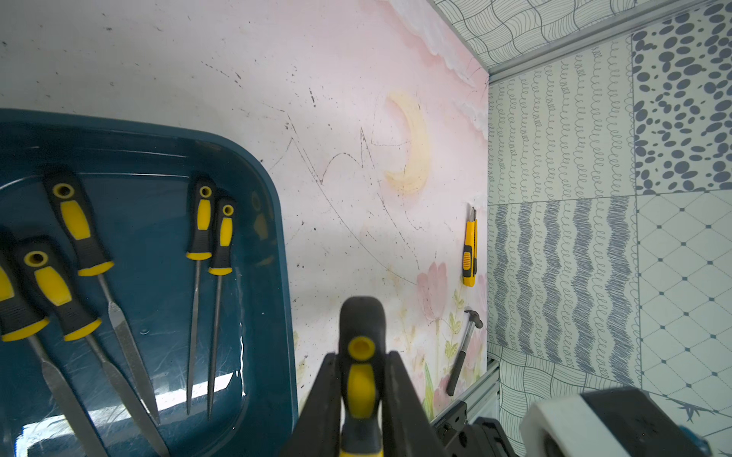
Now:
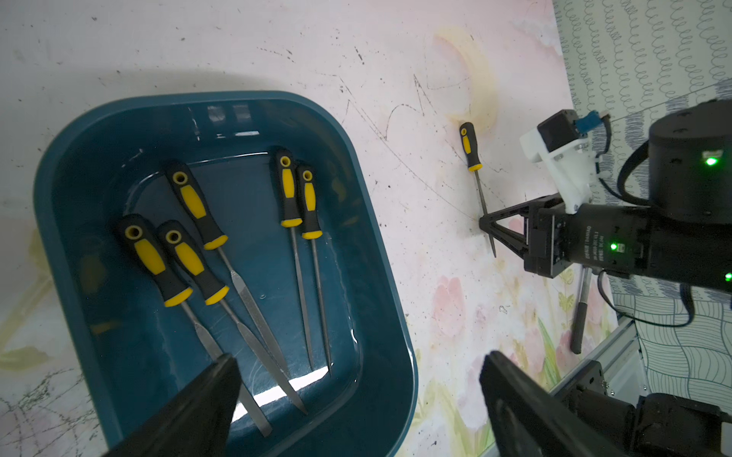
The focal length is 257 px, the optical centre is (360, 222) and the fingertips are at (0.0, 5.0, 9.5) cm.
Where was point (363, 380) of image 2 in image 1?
[242, 428]
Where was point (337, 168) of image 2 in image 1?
[262, 206]
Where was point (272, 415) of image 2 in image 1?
out of view
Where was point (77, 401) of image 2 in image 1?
out of view
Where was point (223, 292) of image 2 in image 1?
[92, 327]
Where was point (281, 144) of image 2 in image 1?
[205, 171]
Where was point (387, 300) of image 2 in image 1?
[281, 347]
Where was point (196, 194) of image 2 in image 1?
[82, 212]
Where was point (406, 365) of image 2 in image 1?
[286, 415]
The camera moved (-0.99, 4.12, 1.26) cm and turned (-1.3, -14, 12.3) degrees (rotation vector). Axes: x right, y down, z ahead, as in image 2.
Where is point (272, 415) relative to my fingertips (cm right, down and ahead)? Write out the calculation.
Same point in image 1: out of view, so can't triangulate
Depth ≈ 20.2 cm
Right of the camera ≈ -6.9 cm
Down from the camera ≈ 14.3 cm
Offset = (right, down, depth) − fingertips = (-6.9, 14.3, 20.2) − (0.0, 5.0, 9.5) = (-6.9, 9.3, 10.7) cm
Between the fingers? no
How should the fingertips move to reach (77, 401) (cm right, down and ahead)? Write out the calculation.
Same point in image 1: out of view, so can't triangulate
Depth ≈ 15.4 cm
Right of the camera ≈ -17.0 cm
Down from the camera ≈ 10.1 cm
Offset = (right, down, depth) − fingertips = (-17.0, 10.1, 15.4) − (0.0, 5.0, 9.5) = (-17.0, 5.1, 5.9) cm
Between the fingers? no
